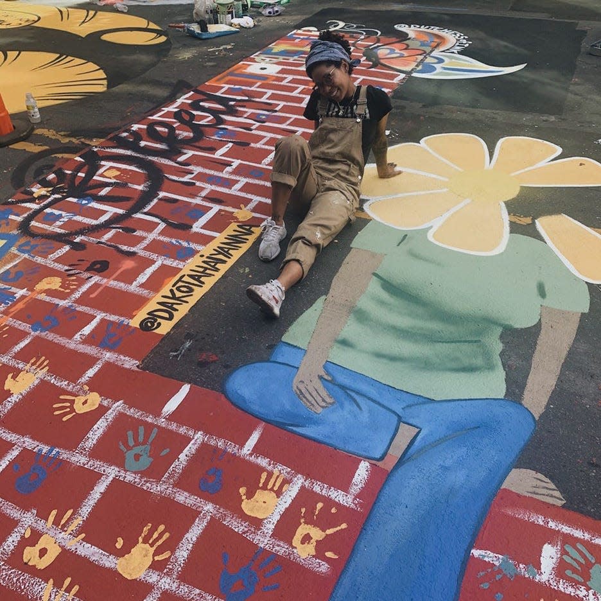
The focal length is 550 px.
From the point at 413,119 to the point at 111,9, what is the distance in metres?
5.50

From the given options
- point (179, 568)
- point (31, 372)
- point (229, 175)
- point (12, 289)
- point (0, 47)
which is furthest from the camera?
point (0, 47)

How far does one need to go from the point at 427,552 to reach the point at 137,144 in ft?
11.9

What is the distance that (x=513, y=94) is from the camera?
5137 mm

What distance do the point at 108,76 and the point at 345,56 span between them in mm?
3505

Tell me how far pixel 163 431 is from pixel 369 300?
1.21 metres

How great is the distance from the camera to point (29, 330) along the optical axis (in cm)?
263

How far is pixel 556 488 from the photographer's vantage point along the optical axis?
197 centimetres

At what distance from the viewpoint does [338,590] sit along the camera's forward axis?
1713 millimetres

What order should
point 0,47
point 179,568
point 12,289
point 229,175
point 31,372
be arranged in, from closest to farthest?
1. point 179,568
2. point 31,372
3. point 12,289
4. point 229,175
5. point 0,47

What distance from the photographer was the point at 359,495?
1.95 metres

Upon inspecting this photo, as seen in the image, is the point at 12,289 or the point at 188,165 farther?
the point at 188,165

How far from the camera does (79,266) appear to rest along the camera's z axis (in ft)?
9.89

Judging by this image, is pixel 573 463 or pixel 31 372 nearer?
pixel 573 463

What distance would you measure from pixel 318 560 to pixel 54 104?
4727mm

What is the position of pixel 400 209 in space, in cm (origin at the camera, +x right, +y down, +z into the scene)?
(64, -58, 351)

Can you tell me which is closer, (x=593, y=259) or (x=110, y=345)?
(x=110, y=345)

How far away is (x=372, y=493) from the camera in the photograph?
1.96 meters

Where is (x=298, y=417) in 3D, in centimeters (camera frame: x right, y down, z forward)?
(-1, 47, 222)

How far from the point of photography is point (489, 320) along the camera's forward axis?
2662 millimetres

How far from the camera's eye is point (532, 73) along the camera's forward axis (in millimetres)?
5594

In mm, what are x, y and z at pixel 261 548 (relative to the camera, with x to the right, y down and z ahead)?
(-130, 817, 1813)

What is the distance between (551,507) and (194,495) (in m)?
1.25
